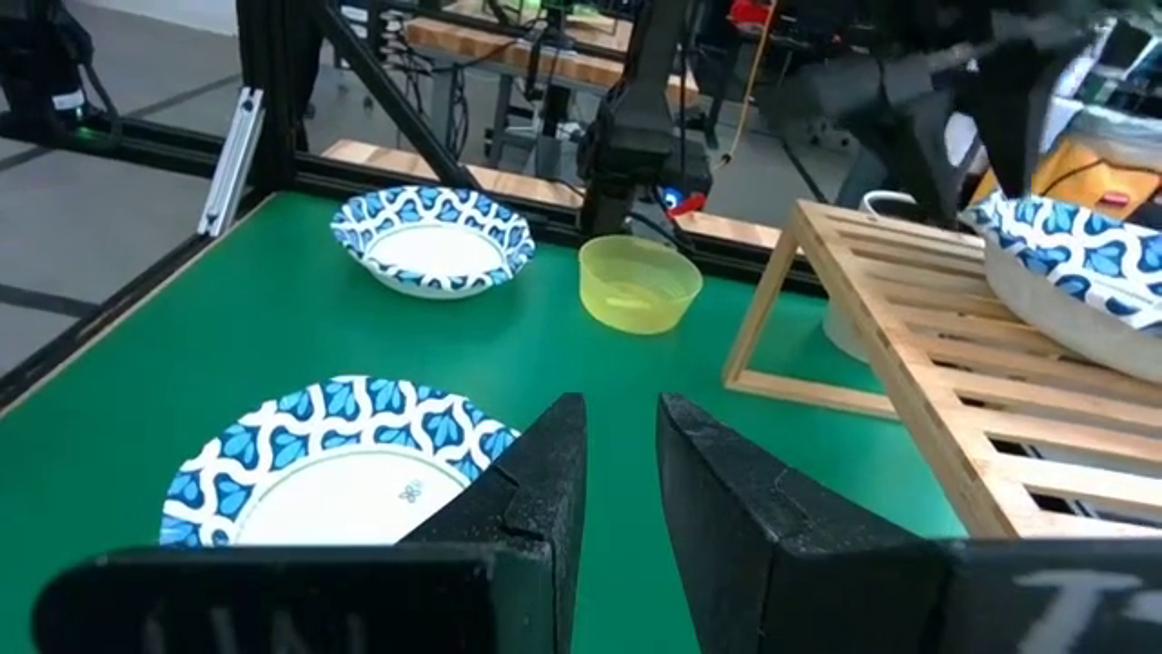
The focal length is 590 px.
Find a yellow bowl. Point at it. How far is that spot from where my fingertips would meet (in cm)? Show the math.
Where the fingertips would meet: pixel (638, 428), depth ≈ 10.9 cm
Yellow bowl: pixel (640, 278), depth ≈ 61.4 cm
Ahead = object depth - fingertip depth = 61.4 - 10.9 = 50.5 cm
Right of the fingertips ≈ 5.1 cm
Down from the fingertips ≈ -6.8 cm
Total distance = √(ahead² + right² + down²) = √(50.5² + 5.1² + (-6.8)²) = 51.2 cm
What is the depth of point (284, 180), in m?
0.67
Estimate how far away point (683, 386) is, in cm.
51.0
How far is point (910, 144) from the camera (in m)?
0.28
